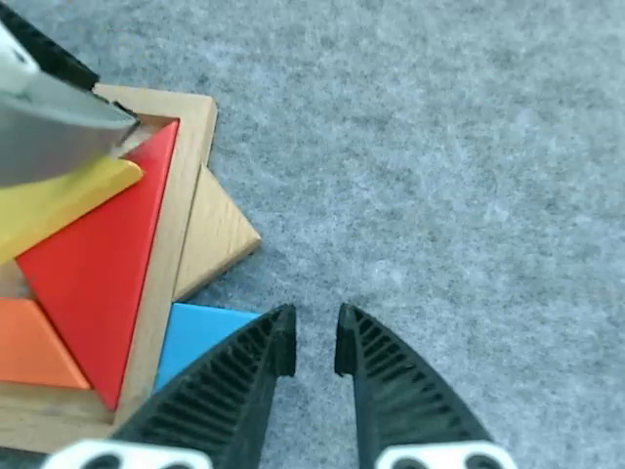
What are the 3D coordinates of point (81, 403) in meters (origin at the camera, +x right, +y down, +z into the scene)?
(-0.072, 0.050, 0.131)

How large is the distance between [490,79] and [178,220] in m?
0.125

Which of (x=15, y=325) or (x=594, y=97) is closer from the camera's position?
(x=15, y=325)

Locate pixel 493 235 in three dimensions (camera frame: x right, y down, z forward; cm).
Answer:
(5.8, 0.0, 15.2)

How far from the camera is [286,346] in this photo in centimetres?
11.1

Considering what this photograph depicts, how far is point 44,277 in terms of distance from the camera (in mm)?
137

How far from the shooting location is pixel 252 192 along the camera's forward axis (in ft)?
0.510

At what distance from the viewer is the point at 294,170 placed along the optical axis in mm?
157

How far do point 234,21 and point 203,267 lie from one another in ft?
0.329

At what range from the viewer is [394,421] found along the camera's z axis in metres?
0.081

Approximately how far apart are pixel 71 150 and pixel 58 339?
2.33 inches

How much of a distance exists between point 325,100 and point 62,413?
0.133m

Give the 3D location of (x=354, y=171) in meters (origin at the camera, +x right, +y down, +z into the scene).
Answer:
(0.010, -0.023, 0.157)

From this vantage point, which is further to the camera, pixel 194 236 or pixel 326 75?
pixel 326 75

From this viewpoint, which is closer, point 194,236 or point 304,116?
point 194,236

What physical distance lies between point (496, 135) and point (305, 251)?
0.268 feet

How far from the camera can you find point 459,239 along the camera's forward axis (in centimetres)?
15.1

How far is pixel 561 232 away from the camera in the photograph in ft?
0.499

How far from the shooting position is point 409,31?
0.564ft

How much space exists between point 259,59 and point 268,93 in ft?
0.050

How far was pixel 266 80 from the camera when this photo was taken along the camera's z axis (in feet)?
0.547
